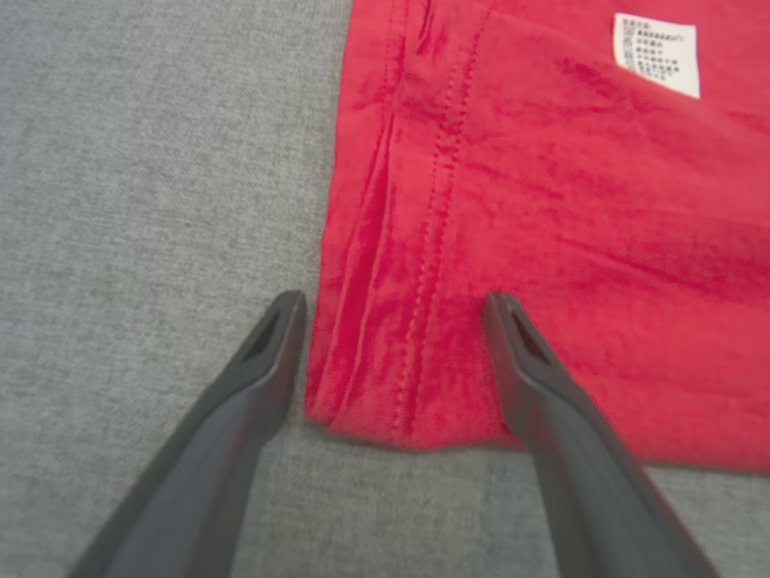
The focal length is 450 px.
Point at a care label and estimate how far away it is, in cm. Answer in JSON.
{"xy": [656, 42], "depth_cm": 13.7}
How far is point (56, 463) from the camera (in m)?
0.09
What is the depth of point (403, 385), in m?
0.10
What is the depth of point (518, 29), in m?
0.12
